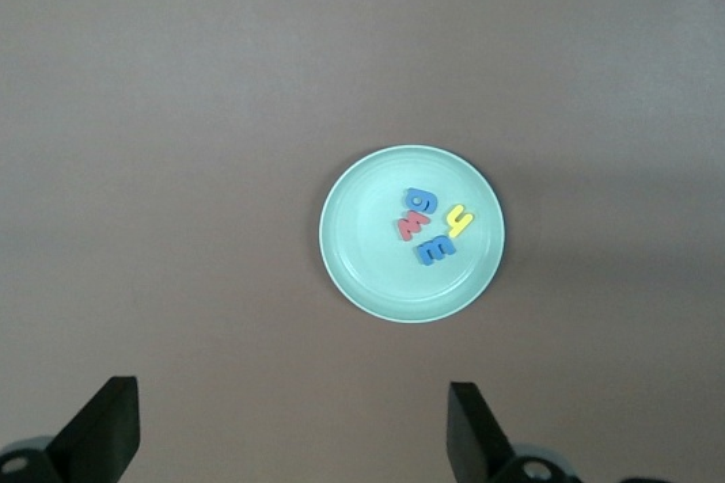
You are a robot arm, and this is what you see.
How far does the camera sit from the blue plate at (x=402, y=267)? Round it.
It's 24 in away.
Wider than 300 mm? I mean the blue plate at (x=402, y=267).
No.
